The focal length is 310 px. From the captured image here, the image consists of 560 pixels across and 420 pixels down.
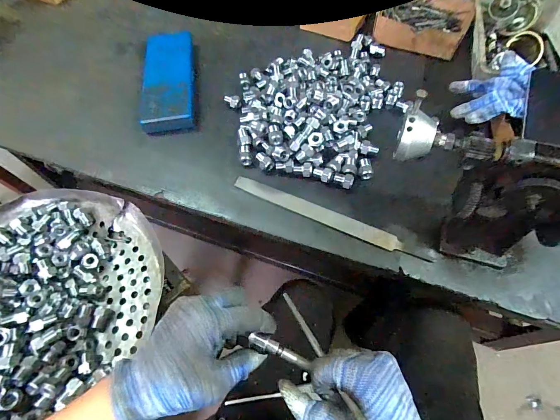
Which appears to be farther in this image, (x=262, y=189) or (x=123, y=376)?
(x=262, y=189)

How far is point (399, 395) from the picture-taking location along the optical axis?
0.238 metres

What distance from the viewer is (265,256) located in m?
0.952

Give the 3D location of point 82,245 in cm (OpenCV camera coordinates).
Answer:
(-30.5, 5.5, 48.3)

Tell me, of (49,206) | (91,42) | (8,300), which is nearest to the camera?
(8,300)

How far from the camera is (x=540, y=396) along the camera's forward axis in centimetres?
83.0

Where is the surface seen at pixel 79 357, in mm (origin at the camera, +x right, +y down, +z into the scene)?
(-268, 197, 419)

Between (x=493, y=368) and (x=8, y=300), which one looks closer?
(x=8, y=300)

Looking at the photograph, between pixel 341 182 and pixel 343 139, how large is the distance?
6.8 centimetres

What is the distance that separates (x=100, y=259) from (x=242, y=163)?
272 millimetres

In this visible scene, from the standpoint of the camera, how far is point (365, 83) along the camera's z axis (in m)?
0.540

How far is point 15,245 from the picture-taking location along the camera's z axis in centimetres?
47.2

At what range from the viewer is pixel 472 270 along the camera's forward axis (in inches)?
16.34

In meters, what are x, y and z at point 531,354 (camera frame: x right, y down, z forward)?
(0.677, 0.390, 0.843)

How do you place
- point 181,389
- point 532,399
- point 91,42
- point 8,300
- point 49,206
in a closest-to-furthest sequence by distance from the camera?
point 181,389
point 8,300
point 49,206
point 91,42
point 532,399

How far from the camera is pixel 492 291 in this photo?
40.4 cm

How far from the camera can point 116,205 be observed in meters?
0.511

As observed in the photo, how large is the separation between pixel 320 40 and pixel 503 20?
0.341 m

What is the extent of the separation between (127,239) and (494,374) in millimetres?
974

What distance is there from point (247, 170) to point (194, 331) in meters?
0.316

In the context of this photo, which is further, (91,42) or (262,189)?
(91,42)

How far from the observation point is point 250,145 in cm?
51.2

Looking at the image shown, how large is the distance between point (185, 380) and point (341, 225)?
0.955 feet
